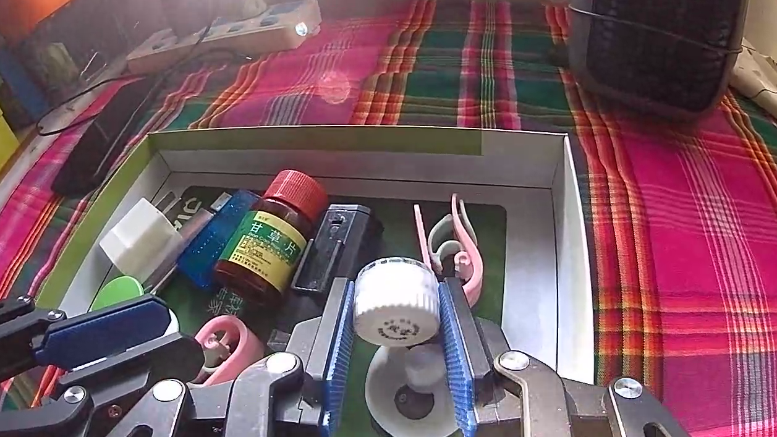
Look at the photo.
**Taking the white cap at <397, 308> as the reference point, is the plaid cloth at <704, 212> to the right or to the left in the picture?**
Right

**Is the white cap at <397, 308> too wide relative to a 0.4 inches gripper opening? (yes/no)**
Yes

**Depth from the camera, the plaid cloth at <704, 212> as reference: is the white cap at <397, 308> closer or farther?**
Closer

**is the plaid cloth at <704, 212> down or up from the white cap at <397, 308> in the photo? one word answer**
Up

